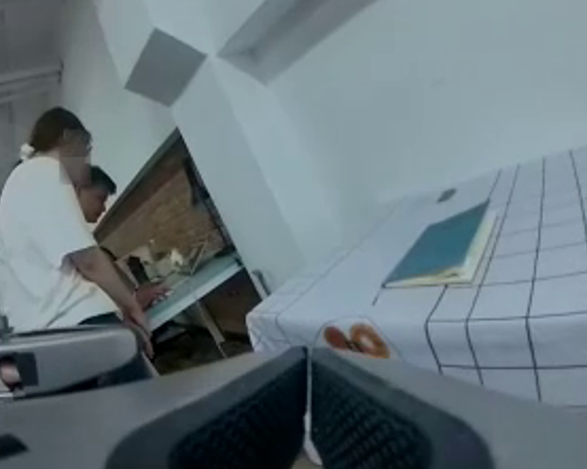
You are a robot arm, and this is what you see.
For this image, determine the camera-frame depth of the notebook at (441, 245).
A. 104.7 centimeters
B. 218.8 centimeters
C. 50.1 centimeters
C.
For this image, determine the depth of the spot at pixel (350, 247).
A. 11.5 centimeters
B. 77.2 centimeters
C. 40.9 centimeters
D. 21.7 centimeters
B.
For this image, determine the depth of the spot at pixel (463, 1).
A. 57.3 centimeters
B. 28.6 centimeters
A.
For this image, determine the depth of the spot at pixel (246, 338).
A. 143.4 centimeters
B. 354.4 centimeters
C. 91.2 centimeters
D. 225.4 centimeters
D.
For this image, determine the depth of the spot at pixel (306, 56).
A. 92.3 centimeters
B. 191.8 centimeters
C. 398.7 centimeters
A.
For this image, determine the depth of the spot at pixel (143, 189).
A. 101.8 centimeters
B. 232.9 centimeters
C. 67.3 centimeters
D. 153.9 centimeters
B.
